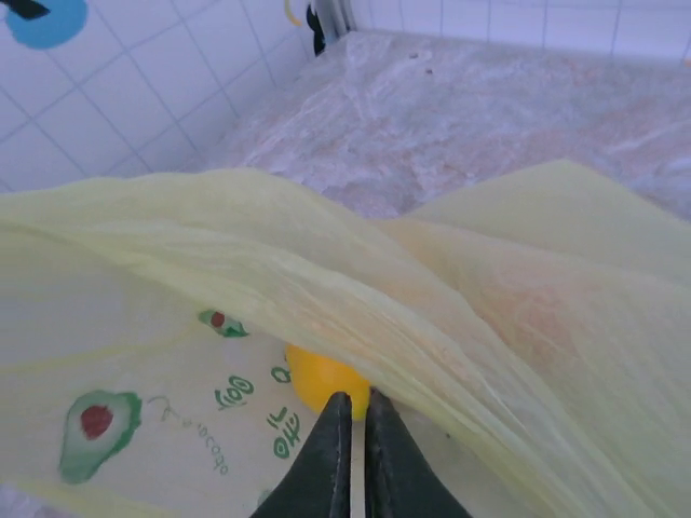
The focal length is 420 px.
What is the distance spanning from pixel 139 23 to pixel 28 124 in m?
0.18

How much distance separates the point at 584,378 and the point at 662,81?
0.34 m

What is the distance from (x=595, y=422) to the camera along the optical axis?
225mm

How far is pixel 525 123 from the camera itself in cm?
41.9

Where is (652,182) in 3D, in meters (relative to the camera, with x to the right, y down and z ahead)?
(0.242, -0.061, 0.334)

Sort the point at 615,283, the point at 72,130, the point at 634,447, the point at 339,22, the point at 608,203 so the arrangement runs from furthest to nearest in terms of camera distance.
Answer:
the point at 339,22 → the point at 72,130 → the point at 608,203 → the point at 615,283 → the point at 634,447

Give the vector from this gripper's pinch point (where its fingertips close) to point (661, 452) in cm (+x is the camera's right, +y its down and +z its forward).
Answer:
(15.6, 6.3, 11.7)

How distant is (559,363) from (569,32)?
43.0cm

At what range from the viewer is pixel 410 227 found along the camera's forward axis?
324 mm

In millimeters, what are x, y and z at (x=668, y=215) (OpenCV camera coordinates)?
(237, -33, 310)

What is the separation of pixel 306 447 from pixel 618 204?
0.34 metres

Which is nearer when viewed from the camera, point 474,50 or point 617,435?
point 617,435

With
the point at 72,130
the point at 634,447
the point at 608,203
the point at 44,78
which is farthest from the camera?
the point at 72,130

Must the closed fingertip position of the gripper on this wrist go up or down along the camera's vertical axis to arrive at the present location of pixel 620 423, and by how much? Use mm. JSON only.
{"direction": "down", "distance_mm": 53}

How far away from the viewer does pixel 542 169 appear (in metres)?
0.35

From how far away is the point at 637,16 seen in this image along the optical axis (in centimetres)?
43.6

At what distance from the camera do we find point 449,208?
0.35 meters

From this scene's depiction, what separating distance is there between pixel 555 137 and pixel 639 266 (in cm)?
16.5

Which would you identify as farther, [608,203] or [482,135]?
[482,135]

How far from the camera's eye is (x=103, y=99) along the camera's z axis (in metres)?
0.51

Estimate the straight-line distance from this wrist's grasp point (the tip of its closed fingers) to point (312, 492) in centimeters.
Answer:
3.8

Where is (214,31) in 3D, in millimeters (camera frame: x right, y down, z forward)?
(-186, -314, 577)

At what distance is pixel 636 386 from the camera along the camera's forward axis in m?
0.23

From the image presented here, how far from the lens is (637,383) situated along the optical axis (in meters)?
0.23

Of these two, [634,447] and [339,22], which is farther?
[339,22]

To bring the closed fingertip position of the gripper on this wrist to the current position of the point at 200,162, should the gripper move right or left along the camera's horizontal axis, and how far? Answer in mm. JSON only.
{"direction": "left", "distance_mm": 197}

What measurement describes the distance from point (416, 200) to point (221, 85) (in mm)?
389
